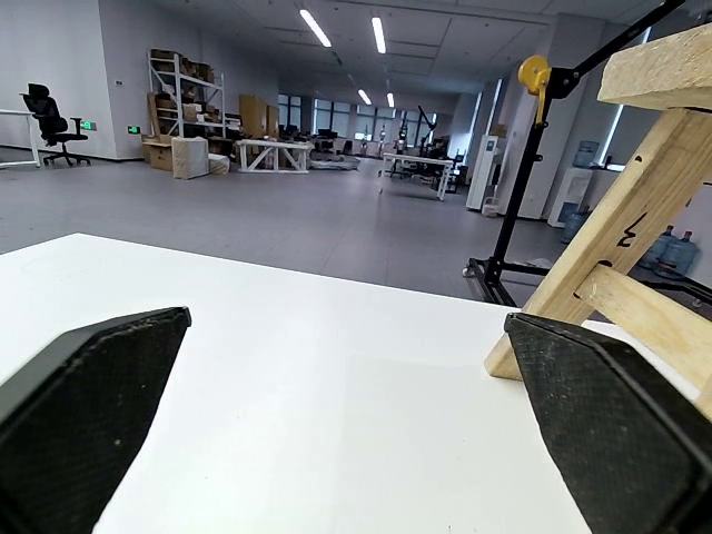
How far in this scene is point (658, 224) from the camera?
0.744 feet

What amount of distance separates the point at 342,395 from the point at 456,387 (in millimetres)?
96

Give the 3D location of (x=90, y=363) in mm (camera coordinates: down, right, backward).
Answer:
(13, -49, -62)

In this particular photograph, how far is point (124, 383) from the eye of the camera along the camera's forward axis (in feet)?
0.233

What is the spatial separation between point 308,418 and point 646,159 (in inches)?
10.76

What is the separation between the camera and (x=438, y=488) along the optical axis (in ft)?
0.629

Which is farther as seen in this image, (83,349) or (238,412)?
(238,412)

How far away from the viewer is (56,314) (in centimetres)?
30.7

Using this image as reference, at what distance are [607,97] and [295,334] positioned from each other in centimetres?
29.5

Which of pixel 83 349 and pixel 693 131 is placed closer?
pixel 83 349

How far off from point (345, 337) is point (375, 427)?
0.365ft

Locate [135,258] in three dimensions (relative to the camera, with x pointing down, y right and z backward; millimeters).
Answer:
(-41, -282, -433)

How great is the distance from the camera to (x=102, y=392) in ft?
0.214

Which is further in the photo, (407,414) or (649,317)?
(407,414)

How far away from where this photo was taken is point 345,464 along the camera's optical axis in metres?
0.200

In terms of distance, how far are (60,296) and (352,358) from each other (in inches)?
11.64

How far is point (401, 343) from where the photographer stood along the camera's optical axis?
32.7 cm

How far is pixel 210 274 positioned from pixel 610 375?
42.2 centimetres

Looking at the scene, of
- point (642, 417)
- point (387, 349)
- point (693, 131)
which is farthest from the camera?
point (387, 349)

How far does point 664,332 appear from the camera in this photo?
0.609 feet

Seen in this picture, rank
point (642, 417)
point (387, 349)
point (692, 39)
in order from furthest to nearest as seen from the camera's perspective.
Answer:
point (387, 349) → point (692, 39) → point (642, 417)

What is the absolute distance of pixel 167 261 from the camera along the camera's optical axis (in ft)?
1.435

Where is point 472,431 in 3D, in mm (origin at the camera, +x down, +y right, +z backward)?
(98, 81, -235)
